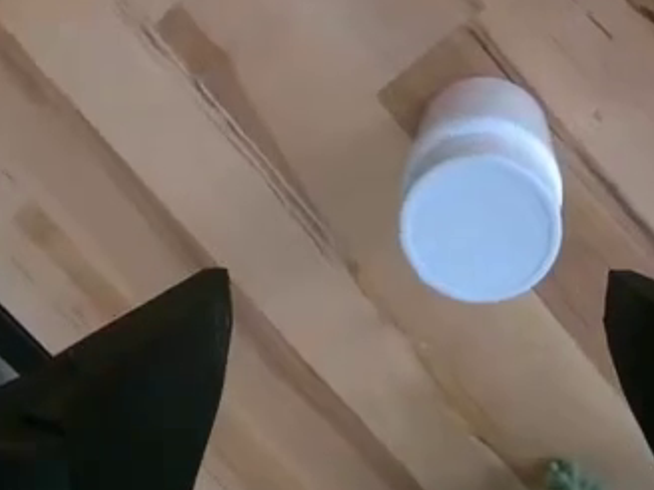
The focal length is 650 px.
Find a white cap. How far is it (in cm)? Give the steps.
Position in the image: (481, 214)
Endpoints: (405, 191), (561, 191)
Apparent span = 561 − 405 = 156 px
Real span ≈ 3.4 cm
Depth = focal length × real span ÷ apparent span = 650 × 3.4 ÷ 156 = 14.2 cm
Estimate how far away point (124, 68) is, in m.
0.222
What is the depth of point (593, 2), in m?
0.187
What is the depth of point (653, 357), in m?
0.092
